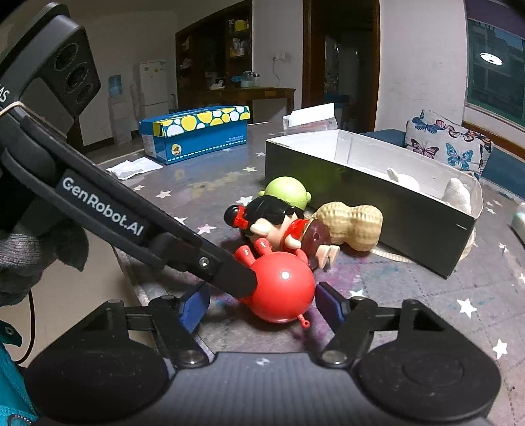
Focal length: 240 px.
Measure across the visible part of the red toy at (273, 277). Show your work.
True span ≈ 4.2 cm
Edges: (266, 320), (278, 251)
Apparent span = sqrt((278 - 266)^2 + (320 - 251)^2) = 70 px
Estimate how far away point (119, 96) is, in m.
3.416
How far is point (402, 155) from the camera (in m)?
0.350
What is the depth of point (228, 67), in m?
3.026
